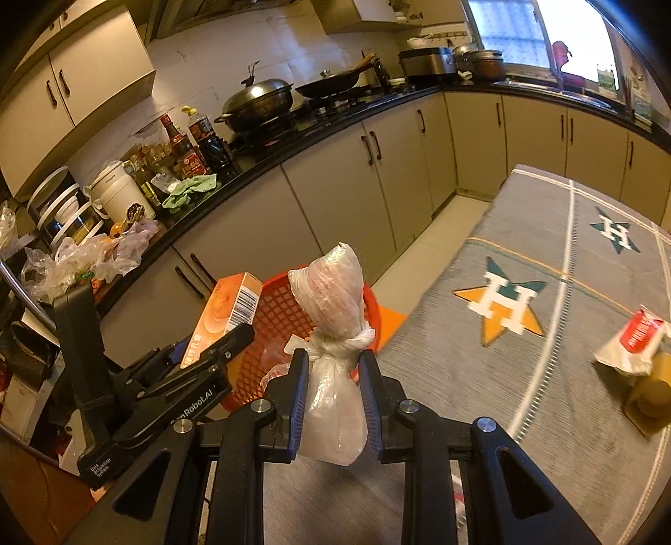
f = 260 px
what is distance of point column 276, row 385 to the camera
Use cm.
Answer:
I'd say 9.1 cm.
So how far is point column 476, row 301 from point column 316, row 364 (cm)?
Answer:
Looks like 18.9 cm.
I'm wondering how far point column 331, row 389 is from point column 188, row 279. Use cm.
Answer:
It's about 67.3 cm.
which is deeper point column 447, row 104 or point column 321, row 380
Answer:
Point column 447, row 104 is further.
